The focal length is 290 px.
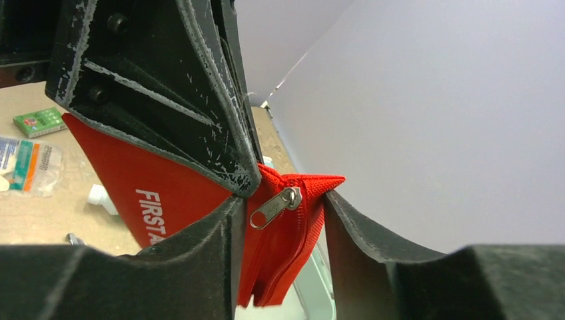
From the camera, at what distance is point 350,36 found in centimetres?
72.6

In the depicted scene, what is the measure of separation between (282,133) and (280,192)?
0.768 m

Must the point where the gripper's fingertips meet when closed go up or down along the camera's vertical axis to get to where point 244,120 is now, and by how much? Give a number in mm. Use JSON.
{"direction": "up", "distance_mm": 33}

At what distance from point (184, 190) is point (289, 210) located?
2.00 inches

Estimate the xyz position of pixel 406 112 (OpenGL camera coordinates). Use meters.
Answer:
(0.262, 0.116, -0.636)

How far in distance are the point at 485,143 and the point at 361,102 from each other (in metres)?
0.280

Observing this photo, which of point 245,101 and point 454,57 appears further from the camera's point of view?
point 454,57

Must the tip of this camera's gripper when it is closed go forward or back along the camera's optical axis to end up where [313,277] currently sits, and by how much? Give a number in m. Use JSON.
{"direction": "forward", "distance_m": 0.407}

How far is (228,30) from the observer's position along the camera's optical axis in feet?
0.373

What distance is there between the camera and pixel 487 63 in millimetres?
534

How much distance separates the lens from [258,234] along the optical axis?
0.458ft

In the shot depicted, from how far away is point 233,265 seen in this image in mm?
105

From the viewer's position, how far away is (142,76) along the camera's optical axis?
10.9 centimetres

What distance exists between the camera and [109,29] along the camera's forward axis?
0.322 ft

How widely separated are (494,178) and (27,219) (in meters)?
0.745

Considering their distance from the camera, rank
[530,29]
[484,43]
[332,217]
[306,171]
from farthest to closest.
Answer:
1. [306,171]
2. [484,43]
3. [530,29]
4. [332,217]

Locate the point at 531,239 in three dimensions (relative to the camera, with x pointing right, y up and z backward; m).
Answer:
(0.422, -0.130, -0.495)

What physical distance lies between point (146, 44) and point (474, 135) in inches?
23.81

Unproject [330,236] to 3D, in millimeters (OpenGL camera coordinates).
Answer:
(17, -29, -119)

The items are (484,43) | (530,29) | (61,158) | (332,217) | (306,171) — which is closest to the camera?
(332,217)

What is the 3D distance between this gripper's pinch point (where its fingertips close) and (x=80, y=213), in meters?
0.414

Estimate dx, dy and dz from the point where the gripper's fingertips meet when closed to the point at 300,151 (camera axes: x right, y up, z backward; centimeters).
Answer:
(3.9, 5.5, -69.1)

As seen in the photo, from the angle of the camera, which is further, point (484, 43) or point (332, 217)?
point (484, 43)

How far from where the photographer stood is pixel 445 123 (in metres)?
0.583

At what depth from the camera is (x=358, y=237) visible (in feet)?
0.274

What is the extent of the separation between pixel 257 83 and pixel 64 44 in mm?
770

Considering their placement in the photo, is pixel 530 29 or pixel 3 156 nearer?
pixel 3 156
